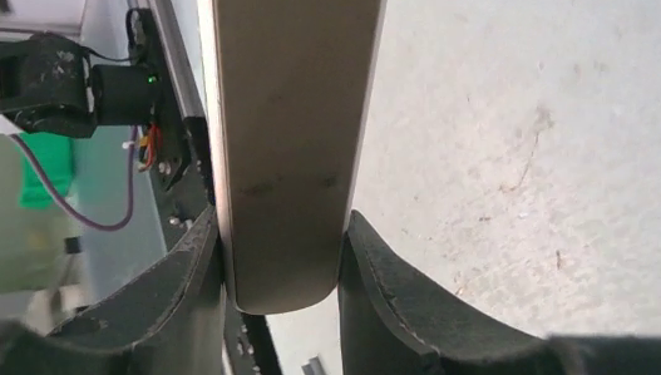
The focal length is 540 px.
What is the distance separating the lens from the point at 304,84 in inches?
3.45

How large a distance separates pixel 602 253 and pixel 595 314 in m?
0.02

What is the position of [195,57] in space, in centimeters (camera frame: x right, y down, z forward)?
(-12.7, -12.2, 49.2)

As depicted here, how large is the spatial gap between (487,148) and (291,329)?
0.683 ft

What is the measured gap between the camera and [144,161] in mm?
570

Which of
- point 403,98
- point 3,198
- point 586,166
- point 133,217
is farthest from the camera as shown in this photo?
point 3,198

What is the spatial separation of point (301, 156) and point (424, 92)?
0.612 feet

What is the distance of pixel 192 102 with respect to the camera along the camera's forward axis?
0.51 m

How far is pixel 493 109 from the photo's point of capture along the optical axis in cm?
24.3

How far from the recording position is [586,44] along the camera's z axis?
0.21 metres

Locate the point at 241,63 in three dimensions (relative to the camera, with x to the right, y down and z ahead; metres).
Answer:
(-0.014, -0.019, 0.082)

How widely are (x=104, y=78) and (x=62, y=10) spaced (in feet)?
1.27

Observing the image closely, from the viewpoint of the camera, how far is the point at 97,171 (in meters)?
0.79

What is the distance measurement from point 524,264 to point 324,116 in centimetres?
17.2

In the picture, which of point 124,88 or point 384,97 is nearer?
point 384,97

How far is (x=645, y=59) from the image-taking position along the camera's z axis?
193 mm

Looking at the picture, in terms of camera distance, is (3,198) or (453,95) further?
(3,198)

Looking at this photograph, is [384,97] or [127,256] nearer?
[384,97]

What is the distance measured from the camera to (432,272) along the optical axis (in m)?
0.28

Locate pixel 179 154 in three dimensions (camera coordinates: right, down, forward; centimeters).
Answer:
(-14.5, -3.1, 51.0)

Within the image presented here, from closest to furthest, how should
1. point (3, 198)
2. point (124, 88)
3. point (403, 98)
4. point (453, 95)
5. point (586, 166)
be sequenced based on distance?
point (586, 166) < point (453, 95) < point (403, 98) < point (124, 88) < point (3, 198)

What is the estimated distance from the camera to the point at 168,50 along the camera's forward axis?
0.53 m

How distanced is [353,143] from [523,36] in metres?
0.16
